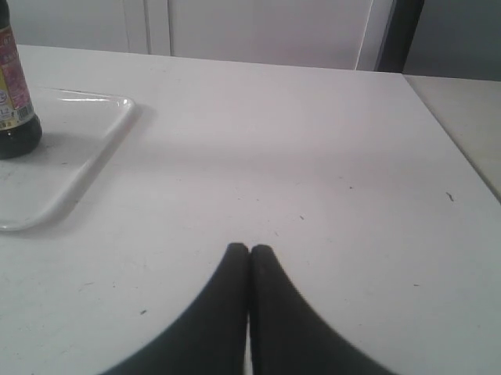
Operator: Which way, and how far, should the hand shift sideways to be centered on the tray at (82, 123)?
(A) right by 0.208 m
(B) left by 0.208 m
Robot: B
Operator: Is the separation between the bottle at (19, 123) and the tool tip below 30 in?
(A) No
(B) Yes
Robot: B
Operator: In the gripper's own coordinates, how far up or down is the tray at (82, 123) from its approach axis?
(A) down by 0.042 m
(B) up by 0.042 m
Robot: A
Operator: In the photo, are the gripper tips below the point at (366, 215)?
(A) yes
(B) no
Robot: A
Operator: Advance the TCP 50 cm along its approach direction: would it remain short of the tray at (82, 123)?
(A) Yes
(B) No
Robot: B
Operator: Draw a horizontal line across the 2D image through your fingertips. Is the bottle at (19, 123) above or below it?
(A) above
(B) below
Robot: A
